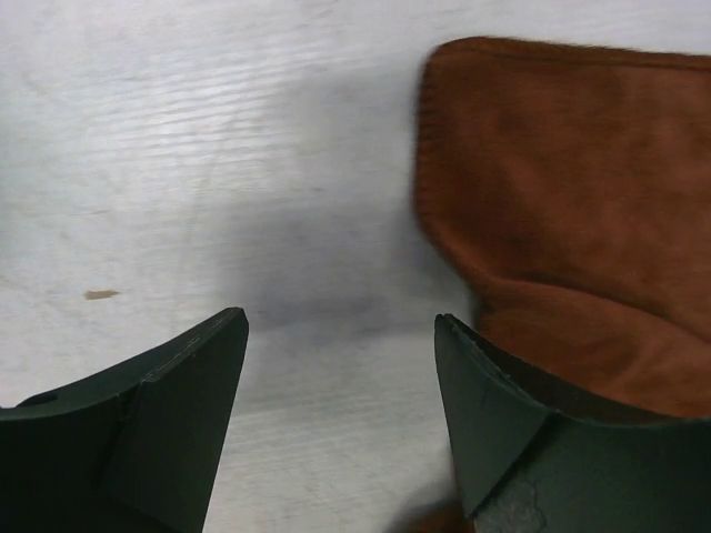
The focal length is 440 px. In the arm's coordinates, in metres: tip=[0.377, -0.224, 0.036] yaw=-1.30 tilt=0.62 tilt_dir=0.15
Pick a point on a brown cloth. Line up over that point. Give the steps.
Brown cloth: at (563, 185)
Where the gripper would land: (336, 300)
Gap right in the image ≈ 0.084 m
Gap up in the image ≈ 0.044 m
Image right, in the arm's axes = (cos(yaw), sin(yaw)) = (cos(-1.30), sin(-1.30)) = (0.267, -0.964)
Image up, in the arm's axes = (-sin(yaw), cos(yaw)) = (0.964, 0.267)
Move = gap right · image right + gap up · image up = 0.084 · (0.267, -0.964) + 0.044 · (0.964, 0.267) = (0.065, -0.069) m
New position = tip + move = (0.377, -0.224) + (0.065, -0.069) = (0.442, -0.293) m
Length of the move = √(0.065² + (-0.069)²) = 0.095 m
Already lined up (within 0.02 m)? 0.095 ≥ 0.02, so no
